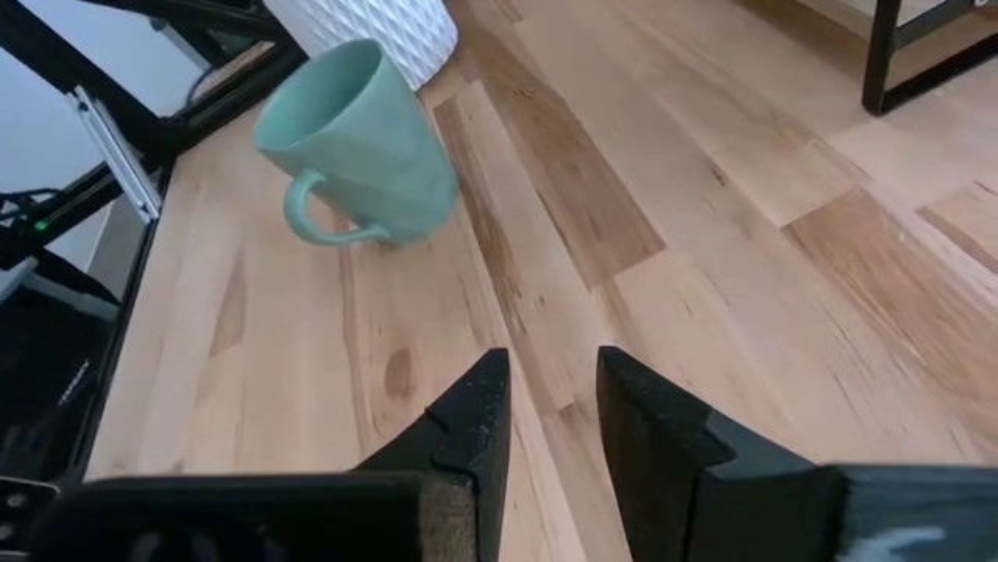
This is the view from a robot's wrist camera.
To point the jaws dead-on at the green mug, how much should they move horizontally and vertically in the tool frame?
Options: 9 centimetres to the right / 4 centimetres down | 9 centimetres to the left / 4 centimetres up | 9 centimetres to the right / 4 centimetres up | 9 centimetres to the left / 4 centimetres down
9 centimetres to the left / 4 centimetres up
How far is the green mug beyond where the jaws currently end, along the gripper axis?
Options: 33 centimetres | 17 centimetres
17 centimetres
